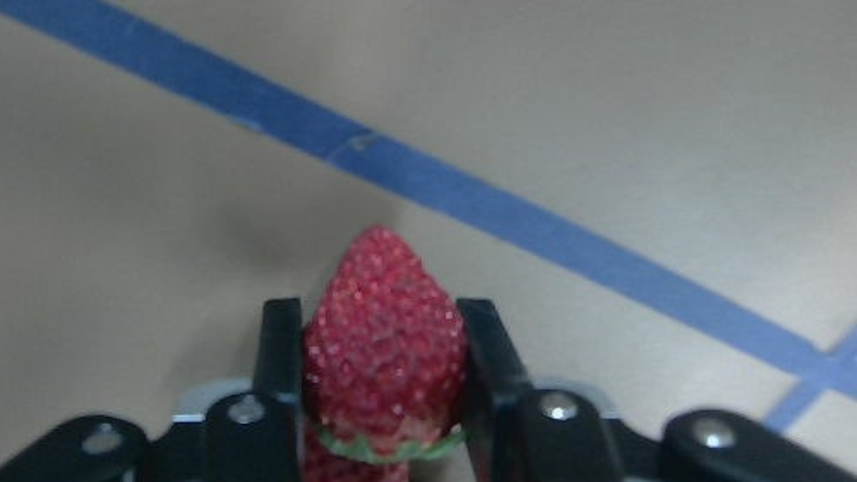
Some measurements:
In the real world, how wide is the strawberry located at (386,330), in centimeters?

2.7 cm

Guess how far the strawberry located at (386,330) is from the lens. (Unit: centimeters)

13.4 cm

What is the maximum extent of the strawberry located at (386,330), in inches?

1.6 in

